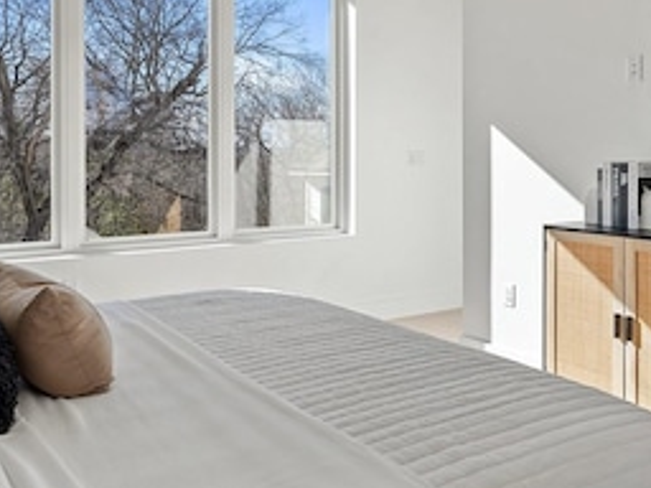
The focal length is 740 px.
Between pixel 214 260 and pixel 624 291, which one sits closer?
pixel 624 291

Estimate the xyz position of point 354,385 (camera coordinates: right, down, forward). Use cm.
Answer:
(7, 28, 156)

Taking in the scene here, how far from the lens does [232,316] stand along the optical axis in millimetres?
2215

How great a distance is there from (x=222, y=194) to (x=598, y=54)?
2.38m

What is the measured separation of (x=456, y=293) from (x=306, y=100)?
1870 mm

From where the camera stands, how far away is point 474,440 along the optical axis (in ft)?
4.12

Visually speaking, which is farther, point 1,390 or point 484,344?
point 484,344

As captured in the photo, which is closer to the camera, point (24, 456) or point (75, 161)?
point (24, 456)

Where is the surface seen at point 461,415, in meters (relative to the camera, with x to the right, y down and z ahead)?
(0.25, 0.31, 1.37)

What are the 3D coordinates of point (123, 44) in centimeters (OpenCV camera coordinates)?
(-115, -116, 428)

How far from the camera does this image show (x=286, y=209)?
497cm

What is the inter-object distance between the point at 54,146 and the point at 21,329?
285 cm

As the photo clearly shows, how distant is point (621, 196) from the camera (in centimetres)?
297

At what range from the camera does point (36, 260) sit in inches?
157

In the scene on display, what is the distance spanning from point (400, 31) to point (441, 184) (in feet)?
3.83

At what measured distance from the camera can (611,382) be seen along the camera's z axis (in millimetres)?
2857

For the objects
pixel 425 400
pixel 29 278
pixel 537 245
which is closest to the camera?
pixel 425 400

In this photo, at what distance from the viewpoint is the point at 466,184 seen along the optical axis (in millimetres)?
4145

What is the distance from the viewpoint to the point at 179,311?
231cm

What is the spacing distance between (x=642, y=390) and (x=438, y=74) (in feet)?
10.5

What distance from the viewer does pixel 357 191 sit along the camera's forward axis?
506 cm

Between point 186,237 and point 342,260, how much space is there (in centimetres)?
107

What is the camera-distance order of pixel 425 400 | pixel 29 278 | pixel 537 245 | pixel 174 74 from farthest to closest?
pixel 174 74
pixel 537 245
pixel 29 278
pixel 425 400
